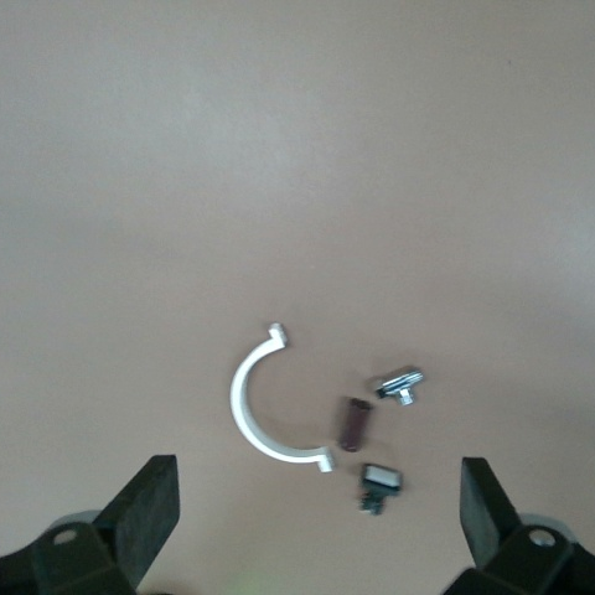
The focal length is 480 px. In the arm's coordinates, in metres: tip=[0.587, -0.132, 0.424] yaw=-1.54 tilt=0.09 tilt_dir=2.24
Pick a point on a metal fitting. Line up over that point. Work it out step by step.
Metal fitting: at (397, 384)
Going straight down, the gripper lands at: (368, 302)
Offset right in the image ≈ 0.034 m
Offset up in the image ≈ -0.099 m
Image right, in the arm's axes = (cos(yaw), sin(yaw)) = (cos(-1.54), sin(-1.54)) = (0.031, -1.000)
Image up, in the arm's axes = (-sin(yaw), cos(yaw)) = (1.000, 0.031)
Move = offset right * image right + offset up * image up = 0.034 * (0.031, -1.000) + (-0.099) * (1.000, 0.031) = (-0.098, -0.037) m
Target = tip + move = (0.587, -0.132) + (-0.098, -0.037) = (0.489, -0.169) m
Length of the move = sqrt((-0.098)^2 + (-0.037)^2) = 0.105 m
Lined up before the move (within 0.02 m)? 0.105 >= 0.02, so no
